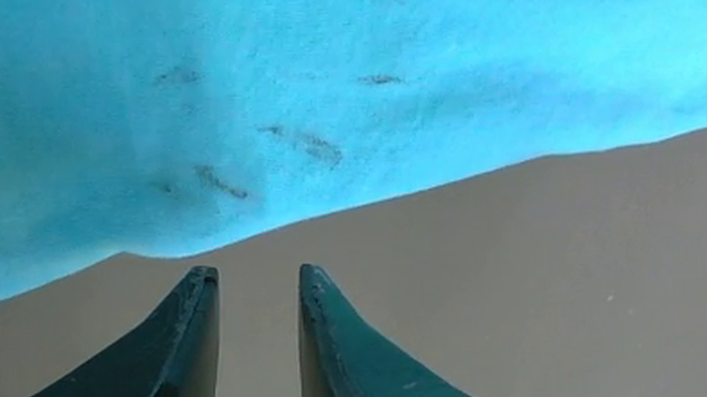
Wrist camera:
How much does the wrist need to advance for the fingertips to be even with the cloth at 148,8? 32 mm
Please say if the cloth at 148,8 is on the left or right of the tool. left
